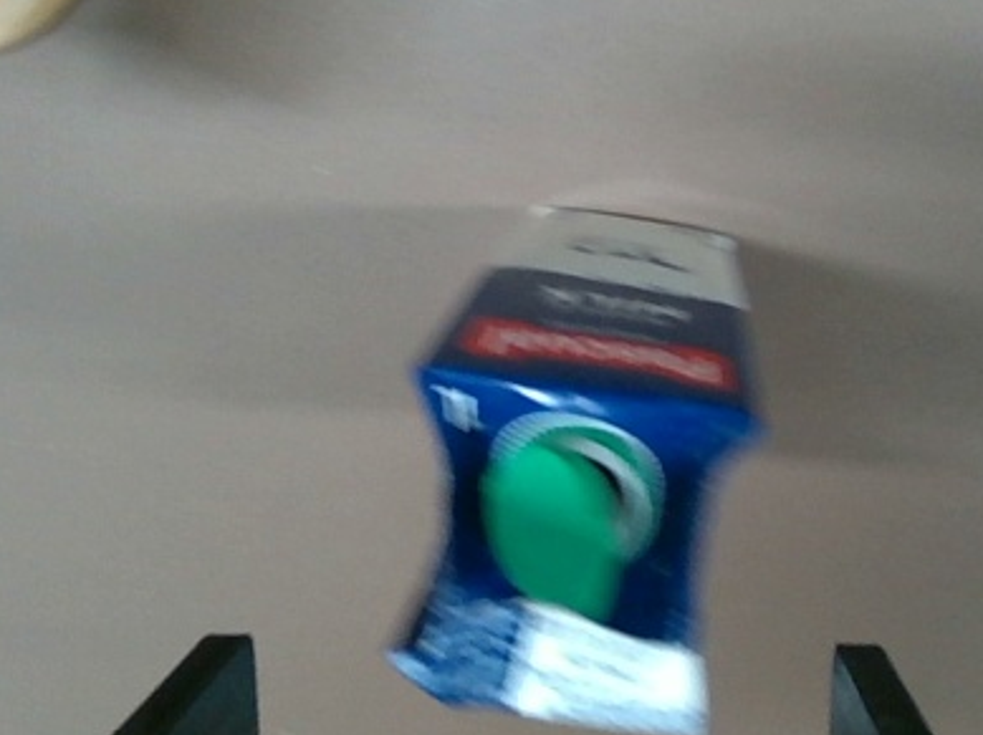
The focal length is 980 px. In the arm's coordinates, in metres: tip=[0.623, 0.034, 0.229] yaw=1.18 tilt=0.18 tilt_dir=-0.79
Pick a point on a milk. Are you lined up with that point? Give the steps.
Milk: pixel (584, 468)
Going straight down, the gripper lands at: (562, 614)
Gap right in the image ≈ 0.004 m
Gap up in the image ≈ 0.028 m
Image right, in the arm's axes = (cos(yaw), sin(yaw)) = (cos(1.18), sin(1.18)) = (0.381, 0.925)
Image up, in the arm's axes = (-sin(yaw), cos(yaw)) = (-0.925, 0.381)
Move = gap right × image right + gap up × image up = 0.004 × (0.381, 0.925) + 0.028 × (-0.925, 0.381) = (-0.024, 0.014) m
New position = tip + move = (0.623, 0.034) + (-0.024, 0.014) = (0.599, 0.048) m
Distance to move = √((-0.024)² + 0.014²) = 0.028 m
Lined up (within 0.02 m)? 0.028 ≥ 0.02, so no
